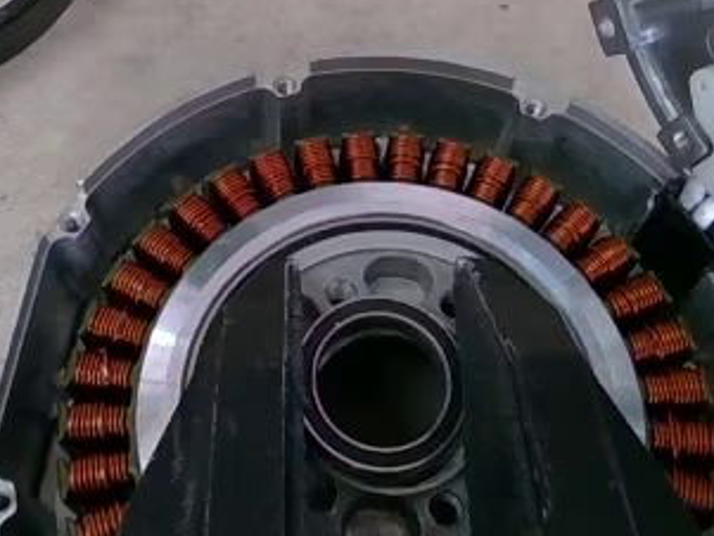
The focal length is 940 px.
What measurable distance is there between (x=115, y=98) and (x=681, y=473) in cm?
9.1

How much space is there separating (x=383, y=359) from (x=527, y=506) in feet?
0.12

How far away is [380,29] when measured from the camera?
0.15 metres

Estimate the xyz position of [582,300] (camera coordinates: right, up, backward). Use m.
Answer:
(0.025, -0.003, -0.106)

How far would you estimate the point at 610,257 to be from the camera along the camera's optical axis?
109mm

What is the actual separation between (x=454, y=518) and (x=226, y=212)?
42 mm

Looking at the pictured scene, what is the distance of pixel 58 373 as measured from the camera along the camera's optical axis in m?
0.10

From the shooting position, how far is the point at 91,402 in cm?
9.9

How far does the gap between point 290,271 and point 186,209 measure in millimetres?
16

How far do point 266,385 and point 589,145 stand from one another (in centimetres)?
5.5

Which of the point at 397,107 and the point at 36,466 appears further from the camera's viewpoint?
the point at 397,107

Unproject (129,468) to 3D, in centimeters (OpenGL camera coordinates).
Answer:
(-2.3, -2.0, -9.5)

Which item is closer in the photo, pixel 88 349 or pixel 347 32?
pixel 88 349

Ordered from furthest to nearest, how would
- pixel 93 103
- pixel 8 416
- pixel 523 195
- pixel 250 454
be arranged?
pixel 93 103, pixel 523 195, pixel 8 416, pixel 250 454

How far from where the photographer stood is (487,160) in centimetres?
11.4

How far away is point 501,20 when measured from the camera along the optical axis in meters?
0.15

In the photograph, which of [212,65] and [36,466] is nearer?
[36,466]

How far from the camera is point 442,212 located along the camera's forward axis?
11.0cm

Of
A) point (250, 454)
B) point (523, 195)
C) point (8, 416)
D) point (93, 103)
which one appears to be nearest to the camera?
point (250, 454)

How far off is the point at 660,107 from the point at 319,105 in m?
0.04

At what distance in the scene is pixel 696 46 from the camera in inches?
3.81

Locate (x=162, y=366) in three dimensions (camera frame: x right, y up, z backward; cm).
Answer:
(-2.1, -1.0, -9.9)

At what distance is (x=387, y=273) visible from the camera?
0.364 feet
